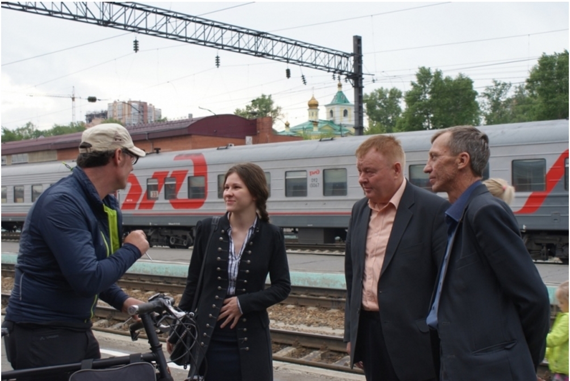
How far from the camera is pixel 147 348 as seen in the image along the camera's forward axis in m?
7.73

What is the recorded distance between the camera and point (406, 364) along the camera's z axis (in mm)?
3463

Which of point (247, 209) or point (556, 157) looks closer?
point (247, 209)

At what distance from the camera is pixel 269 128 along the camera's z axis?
49625 millimetres

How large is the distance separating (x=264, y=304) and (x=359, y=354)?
68 centimetres

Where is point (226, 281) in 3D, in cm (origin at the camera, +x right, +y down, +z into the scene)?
(-35, 55, 371)

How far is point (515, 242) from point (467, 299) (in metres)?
0.34

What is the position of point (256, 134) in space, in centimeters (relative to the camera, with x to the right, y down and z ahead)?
(-231, -455, 4975)

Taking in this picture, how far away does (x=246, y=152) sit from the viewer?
2028 centimetres

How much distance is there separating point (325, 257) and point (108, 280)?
13860mm

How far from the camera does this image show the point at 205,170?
20797 mm

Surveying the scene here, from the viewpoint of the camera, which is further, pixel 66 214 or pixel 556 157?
pixel 556 157

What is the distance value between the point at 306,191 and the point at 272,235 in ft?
48.1

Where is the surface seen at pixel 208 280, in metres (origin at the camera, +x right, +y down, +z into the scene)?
(-0.46, 0.55, 3.73)

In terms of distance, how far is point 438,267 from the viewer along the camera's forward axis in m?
3.52

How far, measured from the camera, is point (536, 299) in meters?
2.79

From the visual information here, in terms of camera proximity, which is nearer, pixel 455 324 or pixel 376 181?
pixel 455 324

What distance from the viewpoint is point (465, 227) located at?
9.61ft

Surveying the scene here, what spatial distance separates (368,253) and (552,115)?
50.9 meters

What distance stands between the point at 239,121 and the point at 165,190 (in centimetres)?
2741

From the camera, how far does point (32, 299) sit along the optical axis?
2.81 metres

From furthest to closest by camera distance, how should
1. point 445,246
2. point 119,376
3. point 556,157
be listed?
point 556,157, point 445,246, point 119,376

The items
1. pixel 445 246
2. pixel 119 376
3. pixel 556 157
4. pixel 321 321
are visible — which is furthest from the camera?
pixel 556 157
